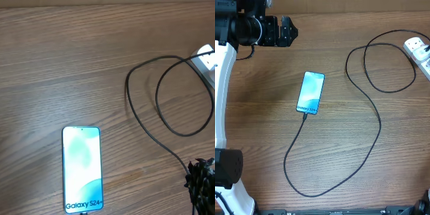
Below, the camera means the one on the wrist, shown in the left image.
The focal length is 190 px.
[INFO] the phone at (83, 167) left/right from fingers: Left 4 millimetres
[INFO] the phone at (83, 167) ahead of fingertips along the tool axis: 213 millimetres
